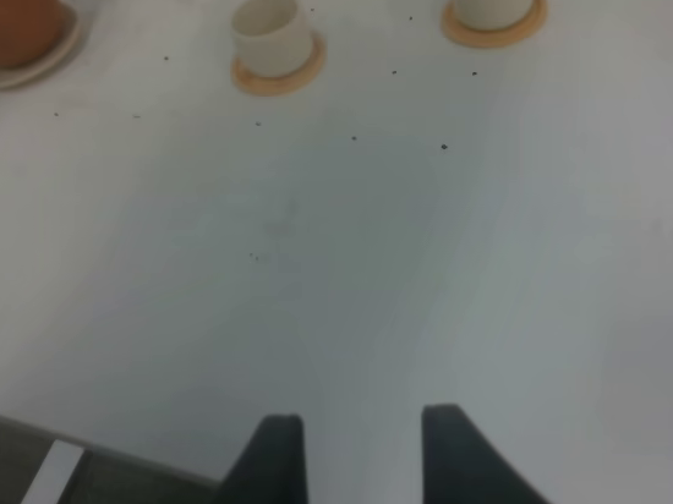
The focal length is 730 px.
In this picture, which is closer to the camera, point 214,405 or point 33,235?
point 214,405

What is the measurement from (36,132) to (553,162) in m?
0.297

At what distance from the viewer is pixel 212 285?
33.9cm

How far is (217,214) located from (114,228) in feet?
0.181

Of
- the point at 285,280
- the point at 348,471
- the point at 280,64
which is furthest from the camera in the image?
the point at 280,64

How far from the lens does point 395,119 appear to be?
381 millimetres

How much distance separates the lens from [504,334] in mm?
292

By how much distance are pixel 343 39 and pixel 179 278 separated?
0.587ft

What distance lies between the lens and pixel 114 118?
433 mm

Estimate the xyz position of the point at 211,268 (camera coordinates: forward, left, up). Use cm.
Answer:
(34.6, 5.9, -0.8)

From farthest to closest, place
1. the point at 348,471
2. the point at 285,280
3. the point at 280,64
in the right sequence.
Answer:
the point at 280,64 → the point at 285,280 → the point at 348,471

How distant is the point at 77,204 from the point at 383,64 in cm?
18.3

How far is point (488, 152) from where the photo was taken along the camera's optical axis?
0.353m

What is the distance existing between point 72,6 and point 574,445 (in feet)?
1.456

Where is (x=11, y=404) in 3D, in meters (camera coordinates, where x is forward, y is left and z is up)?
(0.322, 0.142, -0.067)

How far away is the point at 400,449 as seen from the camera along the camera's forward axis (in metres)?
0.272

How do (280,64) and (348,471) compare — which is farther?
(280,64)

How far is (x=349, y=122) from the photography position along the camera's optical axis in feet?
1.272

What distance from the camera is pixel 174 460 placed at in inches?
11.38

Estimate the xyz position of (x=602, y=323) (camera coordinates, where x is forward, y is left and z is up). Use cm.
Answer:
(28.7, -10.2, -2.8)

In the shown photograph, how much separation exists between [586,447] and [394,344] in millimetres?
81

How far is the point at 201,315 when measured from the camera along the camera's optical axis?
0.330m
